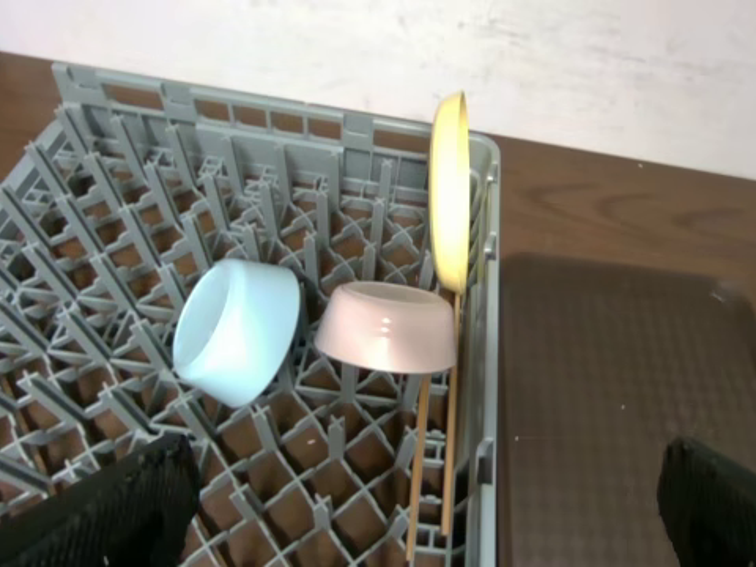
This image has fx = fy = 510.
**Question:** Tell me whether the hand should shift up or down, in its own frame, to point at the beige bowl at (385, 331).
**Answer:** Down

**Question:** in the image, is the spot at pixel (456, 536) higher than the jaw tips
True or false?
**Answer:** False

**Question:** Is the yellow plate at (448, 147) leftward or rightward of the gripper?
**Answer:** Right

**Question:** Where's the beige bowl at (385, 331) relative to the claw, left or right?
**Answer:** Left

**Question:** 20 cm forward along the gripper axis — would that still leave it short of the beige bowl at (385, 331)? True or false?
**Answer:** True

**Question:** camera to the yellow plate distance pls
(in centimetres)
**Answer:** ~39.4 cm

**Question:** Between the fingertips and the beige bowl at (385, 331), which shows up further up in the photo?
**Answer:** The beige bowl at (385, 331)

